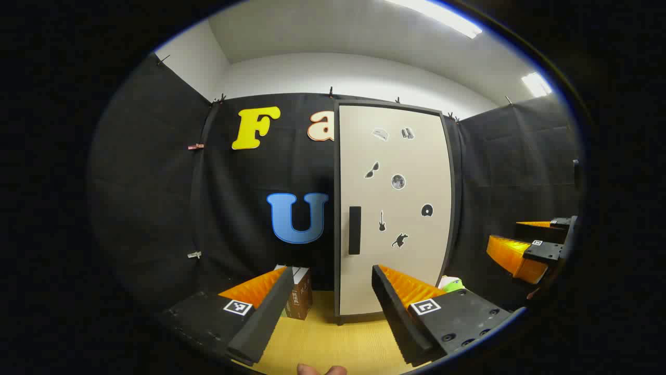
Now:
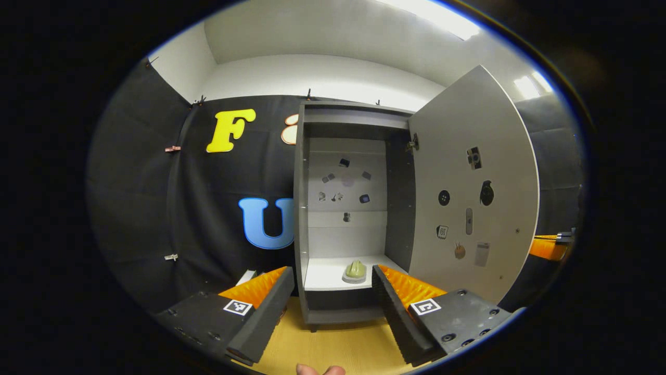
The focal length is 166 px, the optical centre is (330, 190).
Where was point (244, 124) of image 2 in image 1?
[269, 122]
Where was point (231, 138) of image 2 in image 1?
[257, 135]
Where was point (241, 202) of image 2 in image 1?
[269, 197]
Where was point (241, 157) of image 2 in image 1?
[268, 153]
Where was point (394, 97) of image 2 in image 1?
[412, 94]
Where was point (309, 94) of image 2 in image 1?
[331, 91]
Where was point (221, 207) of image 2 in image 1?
[249, 203]
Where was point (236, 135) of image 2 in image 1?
[262, 132]
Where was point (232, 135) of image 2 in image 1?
[258, 132]
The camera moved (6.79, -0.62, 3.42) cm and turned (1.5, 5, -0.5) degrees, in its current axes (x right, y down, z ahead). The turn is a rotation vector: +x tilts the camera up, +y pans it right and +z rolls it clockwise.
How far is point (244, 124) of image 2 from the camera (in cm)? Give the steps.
Match in image 1: (269, 122)
Lens distortion: too large to triangulate
Depth: about 81.1 cm
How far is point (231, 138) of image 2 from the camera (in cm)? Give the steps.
Match in image 1: (257, 135)
Lens distortion: too large to triangulate
Depth: about 78.7 cm
